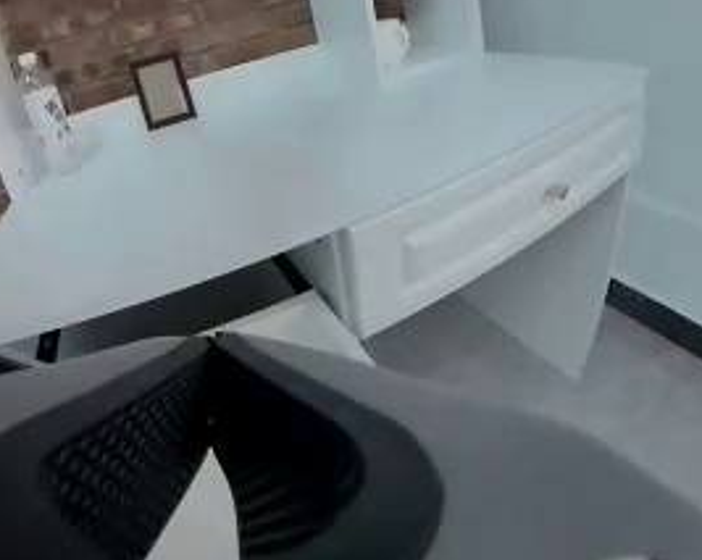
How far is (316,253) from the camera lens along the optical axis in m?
0.44

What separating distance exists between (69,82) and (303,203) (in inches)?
26.86

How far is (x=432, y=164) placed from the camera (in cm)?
43.5

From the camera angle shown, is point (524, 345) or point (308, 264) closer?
point (308, 264)

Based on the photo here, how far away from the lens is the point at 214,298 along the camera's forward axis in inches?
24.31

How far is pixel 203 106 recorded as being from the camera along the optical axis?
2.458 feet

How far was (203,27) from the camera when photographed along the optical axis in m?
0.72

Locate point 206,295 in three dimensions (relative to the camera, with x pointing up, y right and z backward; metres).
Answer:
(-0.033, -0.224, -0.617)

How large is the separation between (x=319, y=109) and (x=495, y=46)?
0.69 meters

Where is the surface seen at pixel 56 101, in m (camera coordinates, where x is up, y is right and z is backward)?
(0.272, -0.478, -0.481)

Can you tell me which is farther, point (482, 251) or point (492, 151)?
point (482, 251)

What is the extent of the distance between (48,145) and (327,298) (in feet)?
1.71

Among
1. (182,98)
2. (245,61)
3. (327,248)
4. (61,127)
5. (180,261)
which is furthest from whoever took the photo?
(245,61)

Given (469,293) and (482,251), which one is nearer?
(482,251)

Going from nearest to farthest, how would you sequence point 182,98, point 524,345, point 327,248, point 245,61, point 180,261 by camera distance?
point 180,261, point 327,248, point 182,98, point 245,61, point 524,345

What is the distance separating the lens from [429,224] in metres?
0.43

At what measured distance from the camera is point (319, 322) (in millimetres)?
433

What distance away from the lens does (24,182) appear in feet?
1.62

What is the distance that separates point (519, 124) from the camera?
0.49 meters

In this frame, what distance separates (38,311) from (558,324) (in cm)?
109.0

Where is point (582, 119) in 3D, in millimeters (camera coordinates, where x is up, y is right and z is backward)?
(186, 321, -504)

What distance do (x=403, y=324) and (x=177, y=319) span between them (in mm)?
843

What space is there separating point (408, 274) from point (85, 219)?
38.7 cm
